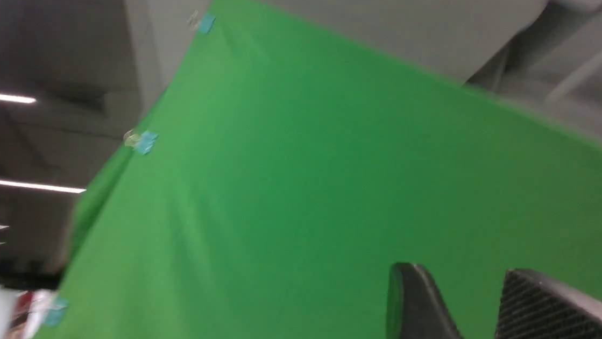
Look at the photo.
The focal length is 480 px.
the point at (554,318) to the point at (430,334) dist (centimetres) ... 3
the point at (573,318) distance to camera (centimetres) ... 9
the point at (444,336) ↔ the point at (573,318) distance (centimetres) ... 3
